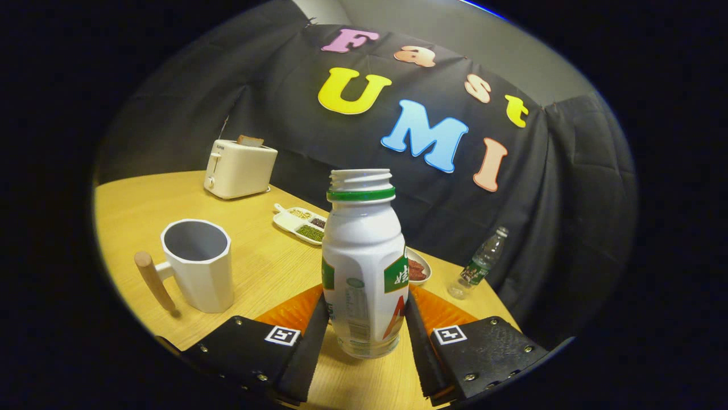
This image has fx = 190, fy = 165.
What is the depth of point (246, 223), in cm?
40.6
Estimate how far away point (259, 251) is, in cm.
32.9
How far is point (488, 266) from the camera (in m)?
0.354
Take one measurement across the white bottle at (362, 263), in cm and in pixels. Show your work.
Real size ~ 5.1 cm
Edge pixels: (322, 263), (407, 263)
Apparent size = 407 - 322 = 85 px
